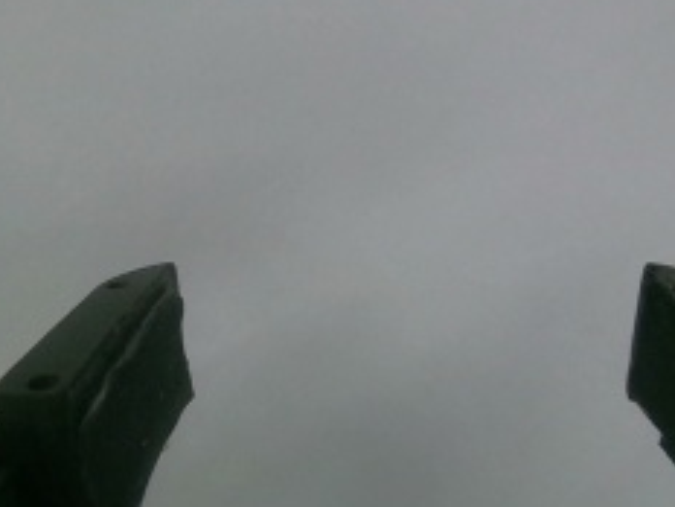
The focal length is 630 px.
In this image, the depth of the point at (464, 359) is roughly 182 mm.
The camera is separated from the point at (338, 219) by 181 mm.
The camera depth at the point at (257, 441) is 165 mm.
